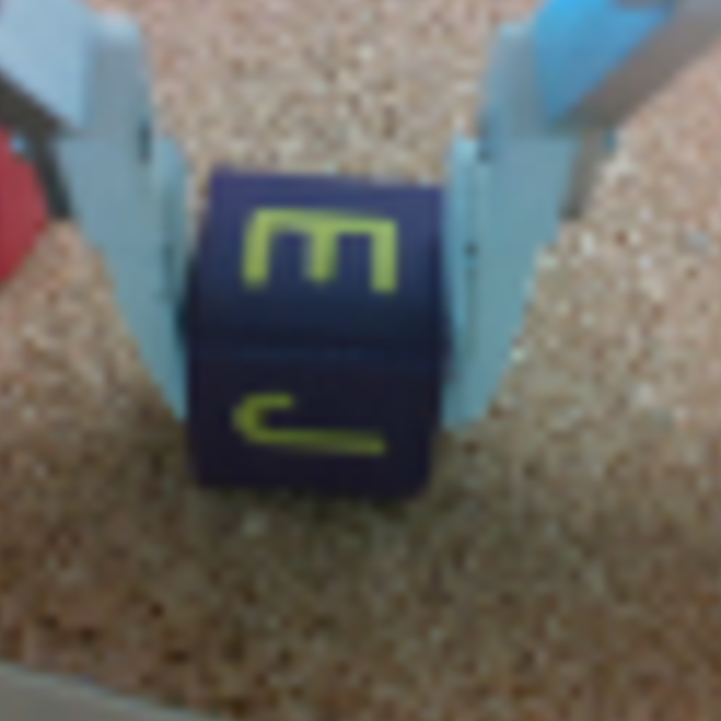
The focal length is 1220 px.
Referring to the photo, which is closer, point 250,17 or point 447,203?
point 447,203

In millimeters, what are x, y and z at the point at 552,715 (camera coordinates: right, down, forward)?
(25, 47, 163)

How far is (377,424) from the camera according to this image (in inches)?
7.00

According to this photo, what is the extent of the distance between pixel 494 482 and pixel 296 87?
0.314 feet

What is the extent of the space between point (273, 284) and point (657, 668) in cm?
7.4

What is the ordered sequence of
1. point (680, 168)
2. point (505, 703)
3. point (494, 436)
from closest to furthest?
point (505, 703)
point (494, 436)
point (680, 168)

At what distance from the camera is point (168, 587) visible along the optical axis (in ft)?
0.558

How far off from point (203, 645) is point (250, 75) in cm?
12.0

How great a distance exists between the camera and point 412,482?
177 mm

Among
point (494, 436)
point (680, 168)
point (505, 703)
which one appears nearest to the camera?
point (505, 703)

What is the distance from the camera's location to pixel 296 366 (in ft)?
0.549

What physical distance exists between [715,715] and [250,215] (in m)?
0.093

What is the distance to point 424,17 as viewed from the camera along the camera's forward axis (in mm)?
256

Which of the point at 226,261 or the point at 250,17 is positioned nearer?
the point at 226,261

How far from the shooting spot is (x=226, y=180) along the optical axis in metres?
0.179

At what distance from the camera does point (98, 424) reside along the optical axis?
185 millimetres

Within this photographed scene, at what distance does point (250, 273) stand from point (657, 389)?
0.234 feet

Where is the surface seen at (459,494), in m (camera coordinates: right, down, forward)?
(0.015, 0.020, 0.182)

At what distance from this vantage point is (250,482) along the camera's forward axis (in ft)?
0.587

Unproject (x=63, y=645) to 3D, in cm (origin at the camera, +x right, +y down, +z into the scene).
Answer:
(-3.9, 3.8, 16.4)

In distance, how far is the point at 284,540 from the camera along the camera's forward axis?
0.176 meters
